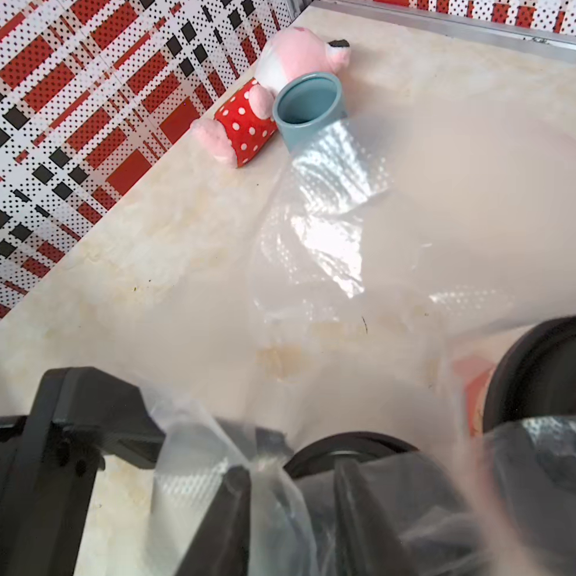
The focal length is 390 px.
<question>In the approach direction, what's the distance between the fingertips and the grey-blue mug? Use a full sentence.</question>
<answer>The gripper's remaining advance to be level with the grey-blue mug is 41.0 cm.</answer>
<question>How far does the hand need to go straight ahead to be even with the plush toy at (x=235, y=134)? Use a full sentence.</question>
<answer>The axial distance from the jaws to the plush toy is 40.9 cm.</answer>
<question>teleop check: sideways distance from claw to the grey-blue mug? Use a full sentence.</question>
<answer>The left/right displacement of the grey-blue mug relative to the tool tip is 2.0 cm right.</answer>
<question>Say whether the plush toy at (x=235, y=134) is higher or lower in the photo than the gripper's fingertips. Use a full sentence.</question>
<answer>The plush toy at (x=235, y=134) is higher in the photo.</answer>
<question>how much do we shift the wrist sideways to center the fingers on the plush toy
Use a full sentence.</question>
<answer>Centering the tool tip on the plush toy calls for a sideways translation of 6.5 cm left.</answer>
